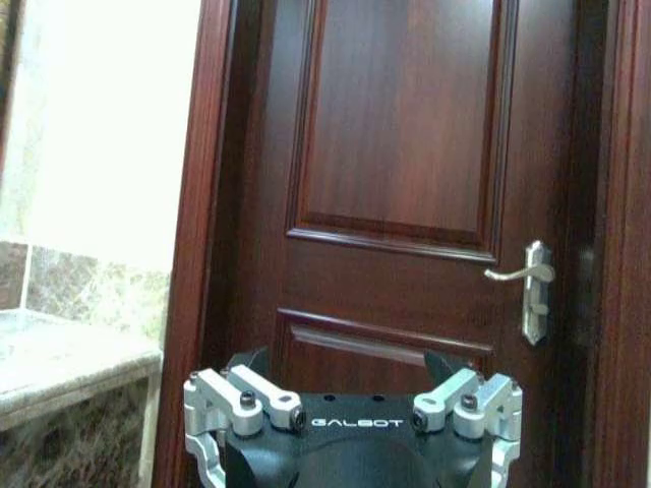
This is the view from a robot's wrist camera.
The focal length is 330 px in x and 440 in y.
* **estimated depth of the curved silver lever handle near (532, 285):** 0.61 m
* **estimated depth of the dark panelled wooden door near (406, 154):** 0.69 m
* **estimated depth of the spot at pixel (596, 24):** 0.58 m
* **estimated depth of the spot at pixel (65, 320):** 0.70 m
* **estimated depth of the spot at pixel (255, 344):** 0.72 m
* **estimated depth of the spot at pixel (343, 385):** 0.68 m
